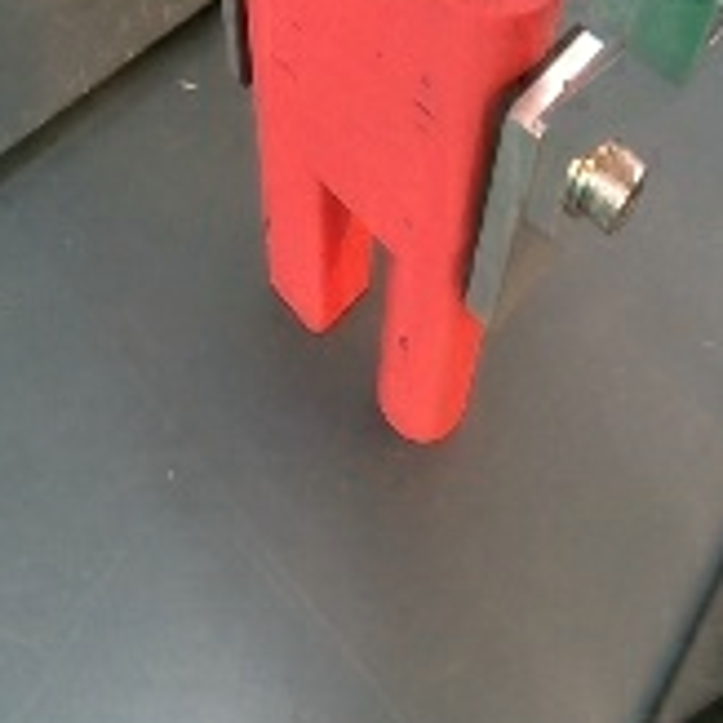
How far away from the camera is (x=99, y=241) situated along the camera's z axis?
206 millimetres

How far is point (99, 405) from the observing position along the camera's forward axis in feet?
0.603

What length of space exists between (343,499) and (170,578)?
1.73 inches

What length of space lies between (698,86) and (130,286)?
0.647 ft

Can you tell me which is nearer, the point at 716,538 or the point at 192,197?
the point at 716,538

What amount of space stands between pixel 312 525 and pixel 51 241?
0.105 metres

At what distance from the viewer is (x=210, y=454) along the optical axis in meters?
0.179

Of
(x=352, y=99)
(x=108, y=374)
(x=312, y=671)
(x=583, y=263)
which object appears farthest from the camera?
(x=583, y=263)

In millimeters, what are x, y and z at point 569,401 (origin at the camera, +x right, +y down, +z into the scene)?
(55, 8, 189)

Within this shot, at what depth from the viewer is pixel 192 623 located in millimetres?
162

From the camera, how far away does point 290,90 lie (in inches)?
5.82

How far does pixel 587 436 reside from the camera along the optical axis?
185 mm

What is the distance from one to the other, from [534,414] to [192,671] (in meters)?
0.098

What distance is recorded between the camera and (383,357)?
0.551 ft

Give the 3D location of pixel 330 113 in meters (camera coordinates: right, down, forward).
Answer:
(-0.006, -0.038, 0.141)

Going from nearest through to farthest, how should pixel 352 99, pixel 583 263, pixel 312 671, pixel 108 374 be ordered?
pixel 352 99 < pixel 312 671 < pixel 108 374 < pixel 583 263

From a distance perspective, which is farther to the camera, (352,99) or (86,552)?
(86,552)

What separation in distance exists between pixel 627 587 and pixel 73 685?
129mm

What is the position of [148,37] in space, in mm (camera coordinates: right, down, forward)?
(-73, -83, 229)

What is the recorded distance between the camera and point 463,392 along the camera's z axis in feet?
0.555

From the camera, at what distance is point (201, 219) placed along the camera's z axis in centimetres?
21.1

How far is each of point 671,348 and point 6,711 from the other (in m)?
0.181
